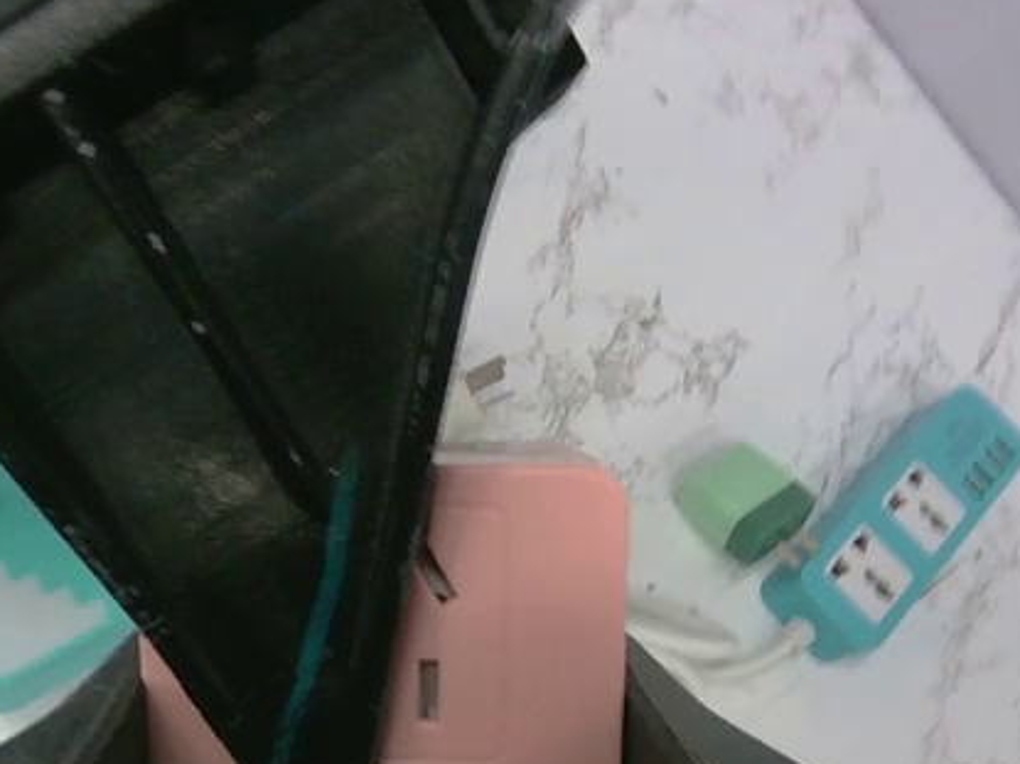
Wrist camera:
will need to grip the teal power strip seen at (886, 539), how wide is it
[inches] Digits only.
2.1
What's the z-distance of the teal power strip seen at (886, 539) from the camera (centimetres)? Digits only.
43.5
